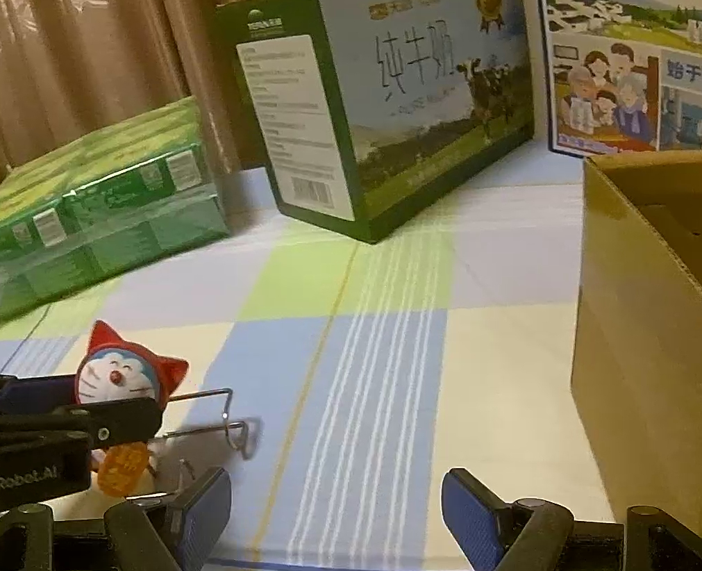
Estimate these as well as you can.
What is the distance between the point at (500, 114) and the point at (550, 36), measured point to point?
A. 9.7 cm
B. 19.5 cm
A
Say the depth of the point at (635, 547).
A. 3.9 cm
B. 1.3 cm
C. 6.7 cm
D. 2.3 cm
C
Say the depth of the point at (482, 399).
A. 26.4 cm
B. 41.1 cm
A
Okay, how far behind the point at (346, 68) does the point at (550, 36) sit?
A. 18.4 cm
B. 9.1 cm
C. 4.5 cm
B
Who's farther from the camera here, the point at (581, 515) or the point at (261, 213)?
A. the point at (581, 515)
B. the point at (261, 213)
B
